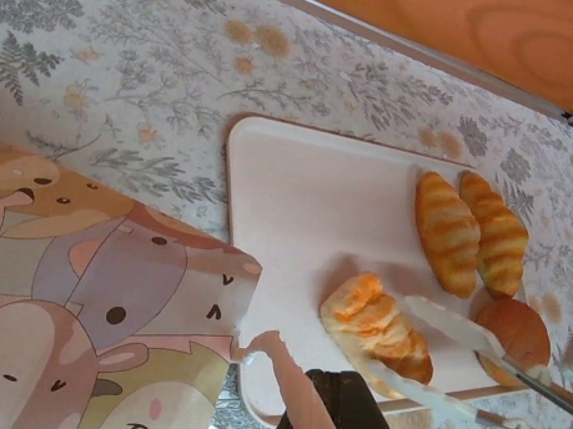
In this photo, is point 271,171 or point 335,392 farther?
point 271,171

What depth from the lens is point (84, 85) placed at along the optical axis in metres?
0.39

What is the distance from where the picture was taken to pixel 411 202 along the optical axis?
53.5cm

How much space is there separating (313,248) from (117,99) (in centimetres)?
20.8

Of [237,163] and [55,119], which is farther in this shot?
[237,163]

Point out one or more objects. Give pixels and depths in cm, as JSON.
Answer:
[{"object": "pale pink tray", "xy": [296, 190], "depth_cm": 46.0}, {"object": "orange pastry", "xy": [375, 324], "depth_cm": 39.7}, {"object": "round bun", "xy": [516, 331], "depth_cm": 48.3}]

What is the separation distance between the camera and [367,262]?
1.552 feet

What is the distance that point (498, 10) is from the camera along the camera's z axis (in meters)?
0.63

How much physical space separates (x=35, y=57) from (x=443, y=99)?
0.48m

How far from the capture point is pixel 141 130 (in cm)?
40.5

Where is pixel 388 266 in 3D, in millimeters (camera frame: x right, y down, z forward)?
(104, 52, 486)

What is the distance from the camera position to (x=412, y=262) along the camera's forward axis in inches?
19.83

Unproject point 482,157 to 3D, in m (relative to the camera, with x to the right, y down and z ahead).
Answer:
(0.265, -0.077, 0.642)

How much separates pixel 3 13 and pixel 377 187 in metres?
0.36

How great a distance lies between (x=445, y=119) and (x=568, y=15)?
0.773 ft

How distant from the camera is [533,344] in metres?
0.48

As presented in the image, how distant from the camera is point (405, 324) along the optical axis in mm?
412

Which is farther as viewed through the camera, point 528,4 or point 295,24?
point 528,4
